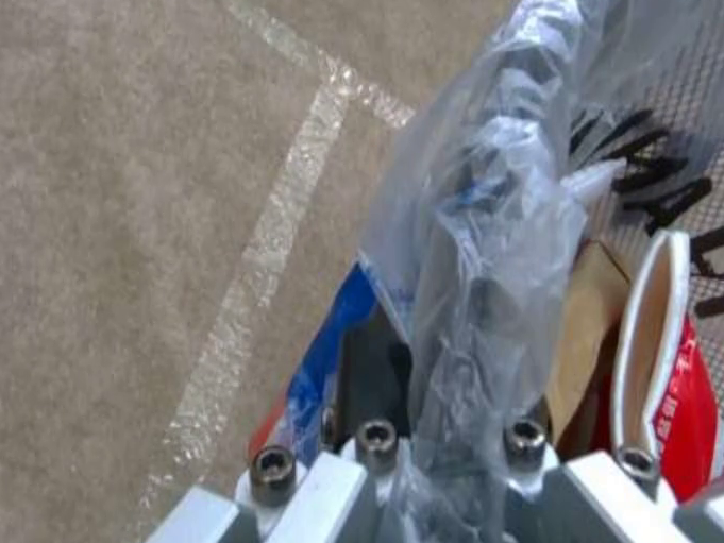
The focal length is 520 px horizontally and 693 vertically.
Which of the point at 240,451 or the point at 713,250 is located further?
the point at 240,451

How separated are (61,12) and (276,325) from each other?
0.379 metres

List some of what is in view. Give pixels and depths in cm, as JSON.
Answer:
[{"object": "red wrapper", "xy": [684, 399], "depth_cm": 15.2}]

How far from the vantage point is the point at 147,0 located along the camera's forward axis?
0.654 meters

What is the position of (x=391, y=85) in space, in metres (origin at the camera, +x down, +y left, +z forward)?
(-0.196, -0.041, 0.737)

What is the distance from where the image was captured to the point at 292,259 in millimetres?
554

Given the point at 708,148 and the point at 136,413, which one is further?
the point at 136,413

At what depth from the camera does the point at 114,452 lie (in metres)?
0.413

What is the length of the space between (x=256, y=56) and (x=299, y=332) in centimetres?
30.6

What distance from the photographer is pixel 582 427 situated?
0.511 ft

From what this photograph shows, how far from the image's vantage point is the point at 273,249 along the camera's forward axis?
55.2 centimetres

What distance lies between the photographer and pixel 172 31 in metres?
0.647

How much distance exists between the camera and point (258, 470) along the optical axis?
3.55 inches

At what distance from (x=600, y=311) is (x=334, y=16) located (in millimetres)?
675

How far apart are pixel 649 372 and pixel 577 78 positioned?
2.99 inches

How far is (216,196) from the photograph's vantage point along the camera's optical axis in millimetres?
560

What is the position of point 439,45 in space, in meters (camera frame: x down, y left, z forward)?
(-0.265, -0.121, 0.822)
